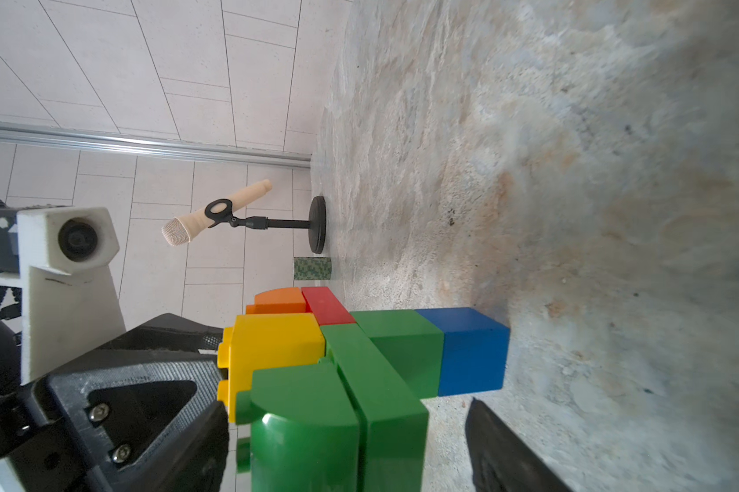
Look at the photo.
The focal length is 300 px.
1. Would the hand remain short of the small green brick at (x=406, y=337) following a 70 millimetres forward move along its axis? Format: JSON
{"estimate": false}
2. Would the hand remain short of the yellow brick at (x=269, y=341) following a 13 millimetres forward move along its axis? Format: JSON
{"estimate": true}
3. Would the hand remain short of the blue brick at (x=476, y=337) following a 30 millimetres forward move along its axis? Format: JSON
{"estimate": true}
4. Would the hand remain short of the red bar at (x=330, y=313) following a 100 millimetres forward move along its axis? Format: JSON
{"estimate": false}
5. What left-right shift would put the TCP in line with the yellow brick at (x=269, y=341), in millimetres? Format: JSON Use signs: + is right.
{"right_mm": -32}
